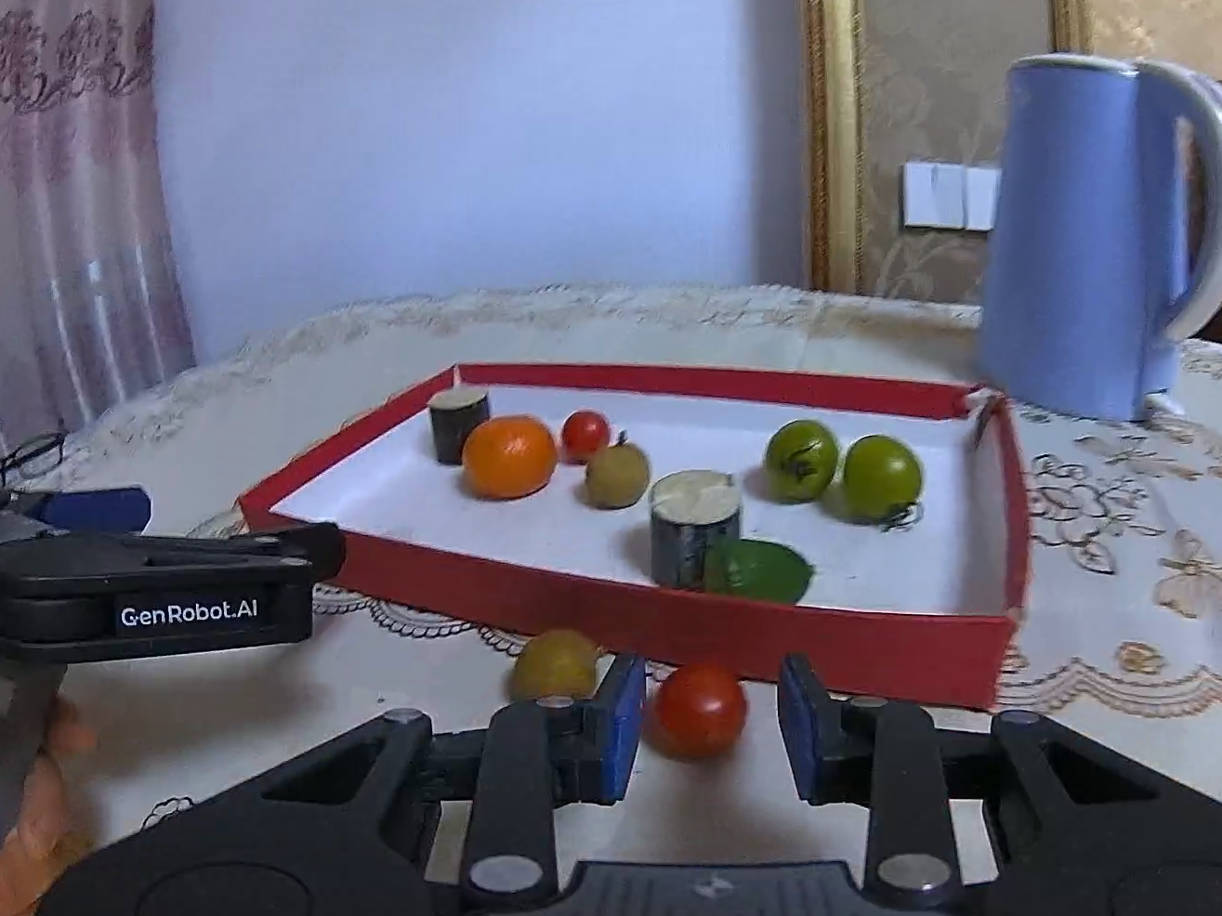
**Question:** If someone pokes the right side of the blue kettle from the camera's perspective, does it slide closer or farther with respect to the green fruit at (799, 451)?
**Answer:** closer

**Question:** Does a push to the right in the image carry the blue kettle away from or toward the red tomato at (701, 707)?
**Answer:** away from

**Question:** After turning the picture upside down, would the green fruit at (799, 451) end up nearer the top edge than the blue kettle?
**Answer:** yes

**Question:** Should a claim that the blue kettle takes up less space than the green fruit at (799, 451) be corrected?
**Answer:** yes

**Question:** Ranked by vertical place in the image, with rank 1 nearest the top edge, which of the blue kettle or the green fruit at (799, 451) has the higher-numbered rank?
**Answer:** the green fruit

